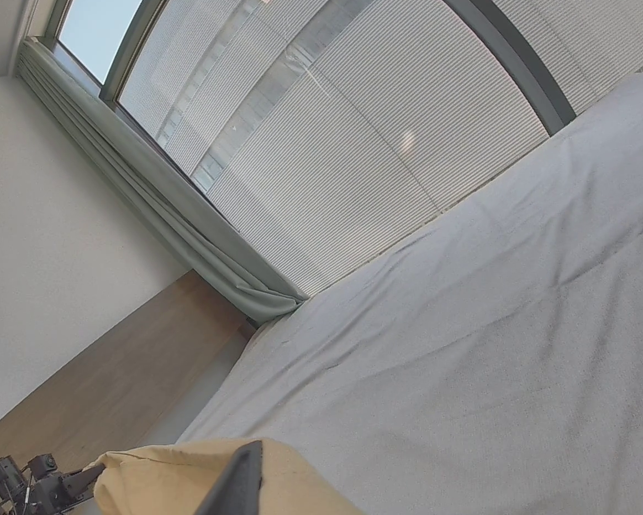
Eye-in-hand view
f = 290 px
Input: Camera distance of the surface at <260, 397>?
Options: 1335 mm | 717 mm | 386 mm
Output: 717 mm
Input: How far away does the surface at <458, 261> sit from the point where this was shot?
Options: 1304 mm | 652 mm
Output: 652 mm
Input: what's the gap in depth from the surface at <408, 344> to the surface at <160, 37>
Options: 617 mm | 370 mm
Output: 617 mm
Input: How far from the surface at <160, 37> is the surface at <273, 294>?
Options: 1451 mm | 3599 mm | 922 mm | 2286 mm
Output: 1451 mm
